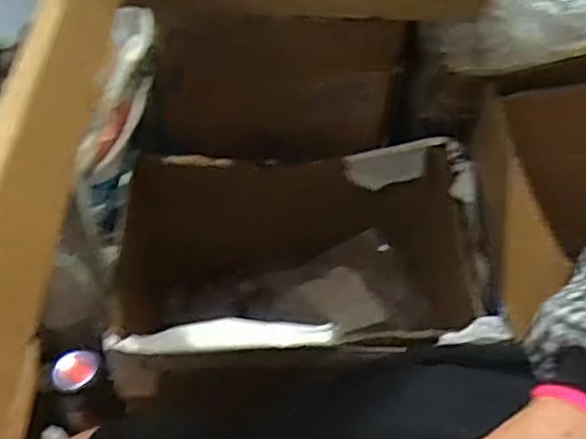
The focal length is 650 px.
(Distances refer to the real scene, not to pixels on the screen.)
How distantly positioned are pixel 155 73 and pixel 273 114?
158mm

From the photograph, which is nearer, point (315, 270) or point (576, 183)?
point (576, 183)

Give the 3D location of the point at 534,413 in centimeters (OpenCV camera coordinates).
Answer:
(11.0, 8.8, 29.4)

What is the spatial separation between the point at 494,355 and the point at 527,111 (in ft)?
1.303

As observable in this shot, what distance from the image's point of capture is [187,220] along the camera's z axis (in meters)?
0.894

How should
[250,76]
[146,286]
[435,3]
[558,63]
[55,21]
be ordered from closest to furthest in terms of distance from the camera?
[55,21], [435,3], [558,63], [250,76], [146,286]

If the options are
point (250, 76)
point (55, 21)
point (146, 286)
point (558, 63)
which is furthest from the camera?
point (146, 286)

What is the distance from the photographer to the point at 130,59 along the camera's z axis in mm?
798

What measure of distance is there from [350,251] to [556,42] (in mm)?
355

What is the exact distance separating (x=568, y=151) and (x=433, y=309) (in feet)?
0.876

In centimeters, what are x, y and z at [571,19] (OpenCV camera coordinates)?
(31.1, -22.4, 72.4)

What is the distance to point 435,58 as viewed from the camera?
0.750 metres

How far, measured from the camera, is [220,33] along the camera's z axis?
29.76 inches

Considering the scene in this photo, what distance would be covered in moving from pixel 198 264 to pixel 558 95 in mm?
536

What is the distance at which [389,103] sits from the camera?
2.654 ft

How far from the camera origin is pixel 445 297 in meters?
0.873

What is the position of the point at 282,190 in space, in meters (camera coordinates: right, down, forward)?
(-0.014, -0.038, 0.854)

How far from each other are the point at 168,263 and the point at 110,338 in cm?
30.6

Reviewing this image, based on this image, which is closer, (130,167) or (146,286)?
(130,167)

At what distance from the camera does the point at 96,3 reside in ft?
1.110

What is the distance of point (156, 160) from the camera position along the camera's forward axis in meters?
0.815

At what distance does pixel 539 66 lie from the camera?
2.394ft
